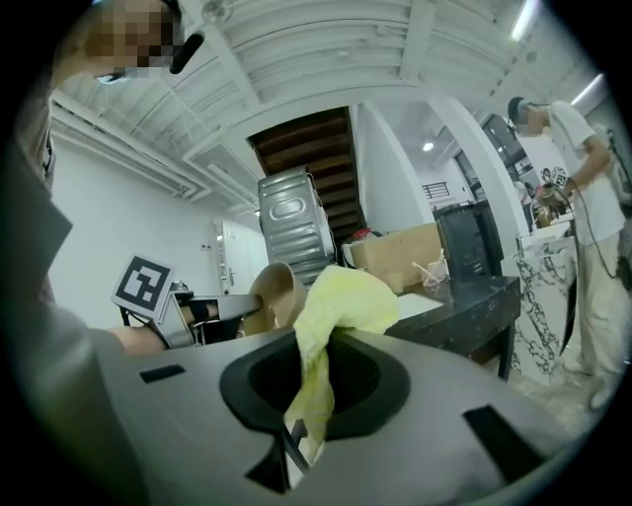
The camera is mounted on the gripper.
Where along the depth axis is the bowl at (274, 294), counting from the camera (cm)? 23.0
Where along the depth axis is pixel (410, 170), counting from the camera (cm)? 104.5
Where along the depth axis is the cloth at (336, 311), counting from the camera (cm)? 9.6
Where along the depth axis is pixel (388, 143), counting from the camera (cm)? 112.5
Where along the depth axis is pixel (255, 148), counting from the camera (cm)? 156.5
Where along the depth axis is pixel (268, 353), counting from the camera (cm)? 6.4
